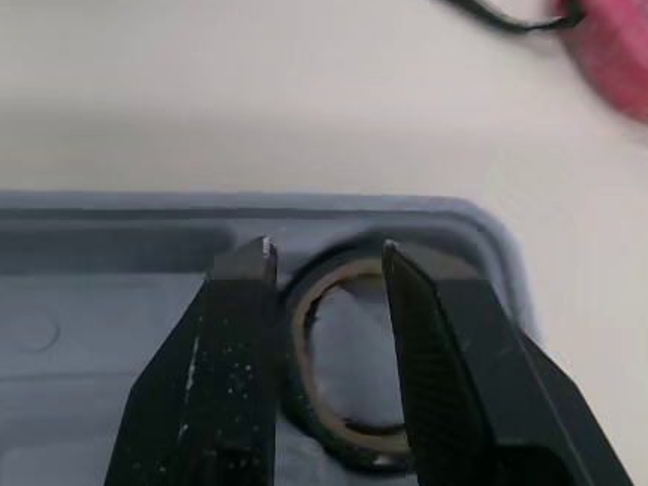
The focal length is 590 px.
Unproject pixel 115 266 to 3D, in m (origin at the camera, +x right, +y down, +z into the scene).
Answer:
(-0.041, 0.005, 0.114)

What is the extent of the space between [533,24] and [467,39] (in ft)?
0.070

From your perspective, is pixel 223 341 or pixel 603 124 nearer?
pixel 223 341

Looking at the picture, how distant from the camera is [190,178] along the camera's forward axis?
0.132 metres

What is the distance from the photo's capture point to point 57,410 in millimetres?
105

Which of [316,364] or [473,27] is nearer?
[316,364]

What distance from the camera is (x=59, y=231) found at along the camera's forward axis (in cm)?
10.7

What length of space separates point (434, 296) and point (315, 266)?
4.4 centimetres

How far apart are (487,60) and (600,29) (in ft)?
0.105

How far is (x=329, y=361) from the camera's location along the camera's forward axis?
11.7 cm

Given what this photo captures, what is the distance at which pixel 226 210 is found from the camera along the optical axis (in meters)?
0.112

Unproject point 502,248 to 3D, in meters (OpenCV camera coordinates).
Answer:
(0.037, 0.001, 0.123)

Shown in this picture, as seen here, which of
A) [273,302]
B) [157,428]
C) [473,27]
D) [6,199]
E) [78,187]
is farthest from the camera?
[473,27]

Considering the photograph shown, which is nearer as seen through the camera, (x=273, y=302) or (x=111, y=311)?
(x=273, y=302)

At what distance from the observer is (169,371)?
67mm

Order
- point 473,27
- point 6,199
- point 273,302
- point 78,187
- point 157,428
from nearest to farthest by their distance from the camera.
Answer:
1. point 157,428
2. point 273,302
3. point 6,199
4. point 78,187
5. point 473,27

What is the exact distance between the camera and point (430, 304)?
0.076 meters

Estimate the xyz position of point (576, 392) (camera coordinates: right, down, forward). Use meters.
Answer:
(0.028, 0.017, 0.068)

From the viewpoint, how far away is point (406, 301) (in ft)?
0.291

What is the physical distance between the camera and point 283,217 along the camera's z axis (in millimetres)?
116

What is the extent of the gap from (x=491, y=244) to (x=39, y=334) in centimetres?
9.1

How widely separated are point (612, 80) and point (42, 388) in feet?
0.533

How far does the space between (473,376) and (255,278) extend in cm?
3.2
